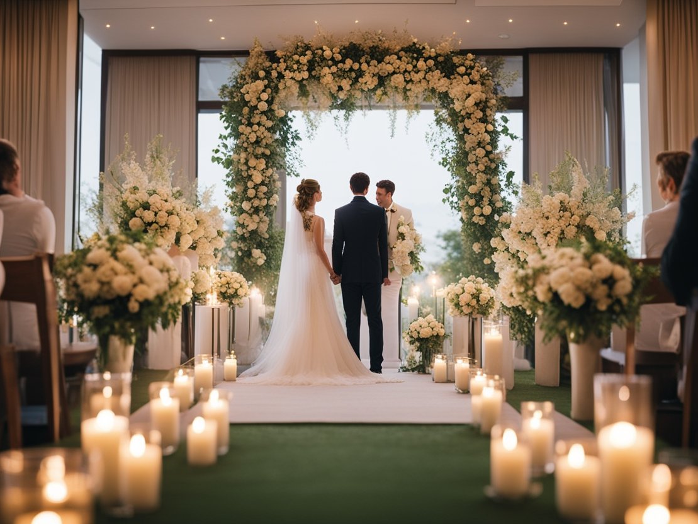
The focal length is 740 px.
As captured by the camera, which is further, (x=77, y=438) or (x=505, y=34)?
(x=505, y=34)

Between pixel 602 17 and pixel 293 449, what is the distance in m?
6.65

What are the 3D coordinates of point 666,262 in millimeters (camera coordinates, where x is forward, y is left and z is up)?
(2753, -1184, -1)

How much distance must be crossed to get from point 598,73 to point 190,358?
6181mm

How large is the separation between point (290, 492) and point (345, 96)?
625 centimetres

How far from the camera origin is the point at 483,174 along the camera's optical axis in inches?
329

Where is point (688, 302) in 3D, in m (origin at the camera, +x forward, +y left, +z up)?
(2.92, -1.34, -0.16)

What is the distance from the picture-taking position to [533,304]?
443cm

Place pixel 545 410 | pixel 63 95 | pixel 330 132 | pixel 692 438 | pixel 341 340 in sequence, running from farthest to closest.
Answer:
pixel 330 132 → pixel 63 95 → pixel 341 340 → pixel 692 438 → pixel 545 410

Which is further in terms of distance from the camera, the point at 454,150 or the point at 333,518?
the point at 454,150

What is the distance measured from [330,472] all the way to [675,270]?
1.57m

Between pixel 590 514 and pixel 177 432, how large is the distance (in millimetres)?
1833

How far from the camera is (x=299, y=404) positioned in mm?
5017

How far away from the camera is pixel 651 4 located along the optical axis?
7.72 metres

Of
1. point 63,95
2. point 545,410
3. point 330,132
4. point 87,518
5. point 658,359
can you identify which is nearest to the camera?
point 87,518

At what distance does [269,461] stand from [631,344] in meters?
2.03

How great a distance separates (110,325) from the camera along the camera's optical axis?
3923 millimetres

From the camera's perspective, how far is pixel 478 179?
8346 mm

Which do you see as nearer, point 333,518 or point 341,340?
point 333,518

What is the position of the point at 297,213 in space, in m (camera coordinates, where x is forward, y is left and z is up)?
(6.86, 0.48, 0.45)

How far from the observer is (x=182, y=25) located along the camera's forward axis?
8.52 meters

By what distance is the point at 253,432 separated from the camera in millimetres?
3977

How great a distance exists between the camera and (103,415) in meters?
2.64
